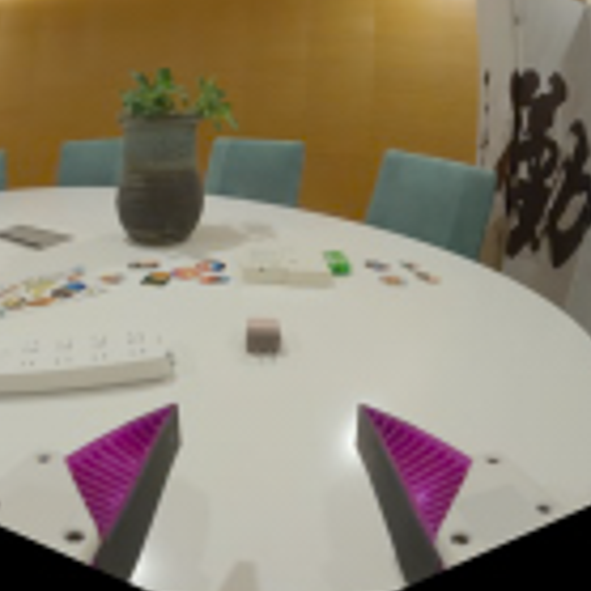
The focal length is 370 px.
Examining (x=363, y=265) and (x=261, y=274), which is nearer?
(x=261, y=274)

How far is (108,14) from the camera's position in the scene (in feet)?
7.338

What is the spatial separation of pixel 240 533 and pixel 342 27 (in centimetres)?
294.0

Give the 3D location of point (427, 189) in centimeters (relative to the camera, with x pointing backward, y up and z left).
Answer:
(-128.1, 38.6, -49.3)

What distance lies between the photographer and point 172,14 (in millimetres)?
2338

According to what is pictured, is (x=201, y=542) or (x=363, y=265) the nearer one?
(x=201, y=542)

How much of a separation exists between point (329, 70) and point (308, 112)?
1.230ft

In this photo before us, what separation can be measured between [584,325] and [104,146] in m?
2.432

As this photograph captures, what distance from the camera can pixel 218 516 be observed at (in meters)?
0.230

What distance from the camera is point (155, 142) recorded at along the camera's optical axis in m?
0.662

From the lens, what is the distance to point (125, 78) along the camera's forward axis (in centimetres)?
254.2

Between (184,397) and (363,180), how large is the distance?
2544 mm

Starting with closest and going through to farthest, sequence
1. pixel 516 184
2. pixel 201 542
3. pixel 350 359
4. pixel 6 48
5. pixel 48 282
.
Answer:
pixel 201 542 → pixel 350 359 → pixel 48 282 → pixel 516 184 → pixel 6 48

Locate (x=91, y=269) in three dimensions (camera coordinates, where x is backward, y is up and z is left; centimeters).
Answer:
(-61.2, 4.3, 37.4)

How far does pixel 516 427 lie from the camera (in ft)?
1.062

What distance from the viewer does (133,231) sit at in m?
0.728

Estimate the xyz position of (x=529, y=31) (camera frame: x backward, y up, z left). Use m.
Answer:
(-0.908, 0.970, -0.923)

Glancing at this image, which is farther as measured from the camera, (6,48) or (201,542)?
(6,48)

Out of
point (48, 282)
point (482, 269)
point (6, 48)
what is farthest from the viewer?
point (6, 48)

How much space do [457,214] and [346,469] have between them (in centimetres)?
114.1

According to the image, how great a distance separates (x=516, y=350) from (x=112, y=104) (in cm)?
332.5

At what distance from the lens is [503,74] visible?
1112mm

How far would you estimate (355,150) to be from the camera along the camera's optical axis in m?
2.570
